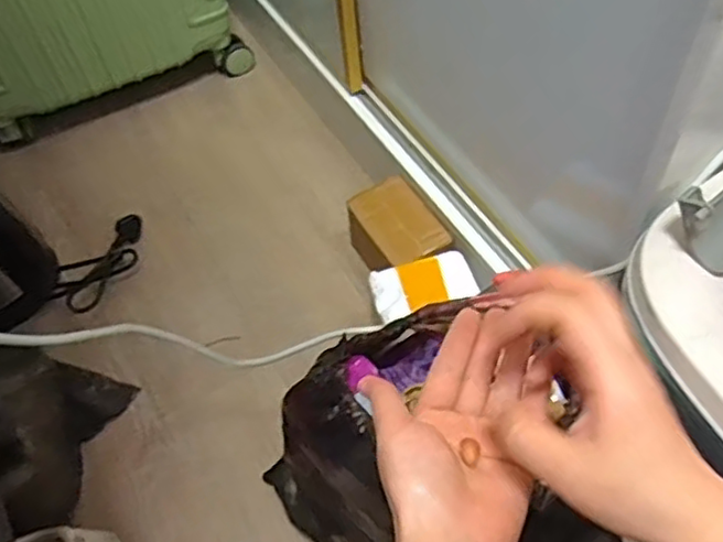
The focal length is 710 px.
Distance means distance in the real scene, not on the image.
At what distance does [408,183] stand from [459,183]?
66mm

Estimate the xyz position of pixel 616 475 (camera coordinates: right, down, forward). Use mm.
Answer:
(107, 86, 294)

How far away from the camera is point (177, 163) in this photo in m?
1.08

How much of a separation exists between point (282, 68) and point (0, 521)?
0.90 meters

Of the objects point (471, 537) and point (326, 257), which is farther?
point (326, 257)

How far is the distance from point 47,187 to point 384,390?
2.799ft

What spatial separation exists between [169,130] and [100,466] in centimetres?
52.0

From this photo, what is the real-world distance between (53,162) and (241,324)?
0.42m

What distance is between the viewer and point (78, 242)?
1.04 meters

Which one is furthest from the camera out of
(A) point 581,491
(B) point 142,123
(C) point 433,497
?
(B) point 142,123

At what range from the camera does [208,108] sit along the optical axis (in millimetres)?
1126

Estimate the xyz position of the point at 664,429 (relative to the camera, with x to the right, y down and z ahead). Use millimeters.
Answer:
(131, 68, 302)

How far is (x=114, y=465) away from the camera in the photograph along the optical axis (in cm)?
82.6

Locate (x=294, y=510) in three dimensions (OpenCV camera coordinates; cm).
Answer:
(-6.7, 24.2, 72.4)

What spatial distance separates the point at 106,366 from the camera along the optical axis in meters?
0.90

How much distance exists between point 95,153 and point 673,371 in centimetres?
92.7

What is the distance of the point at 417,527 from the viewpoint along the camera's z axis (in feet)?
1.07

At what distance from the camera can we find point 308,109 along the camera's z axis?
1.11 metres

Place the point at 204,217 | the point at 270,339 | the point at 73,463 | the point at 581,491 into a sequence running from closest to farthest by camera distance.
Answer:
the point at 581,491
the point at 73,463
the point at 270,339
the point at 204,217

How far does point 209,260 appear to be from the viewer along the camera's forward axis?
96.0cm

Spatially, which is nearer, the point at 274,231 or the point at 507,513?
the point at 507,513

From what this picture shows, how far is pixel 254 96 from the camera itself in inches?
44.54
